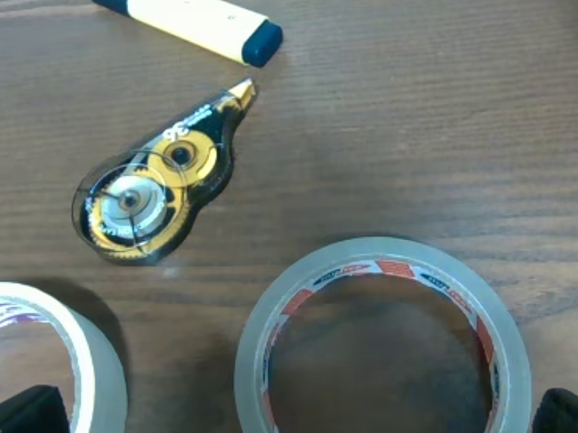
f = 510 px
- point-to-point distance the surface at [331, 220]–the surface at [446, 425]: 9 cm
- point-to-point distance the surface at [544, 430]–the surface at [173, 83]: 22 cm
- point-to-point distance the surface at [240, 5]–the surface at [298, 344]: 18 cm
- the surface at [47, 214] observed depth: 22 cm
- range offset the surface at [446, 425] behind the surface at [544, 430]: 7 cm
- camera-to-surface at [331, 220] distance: 20 cm
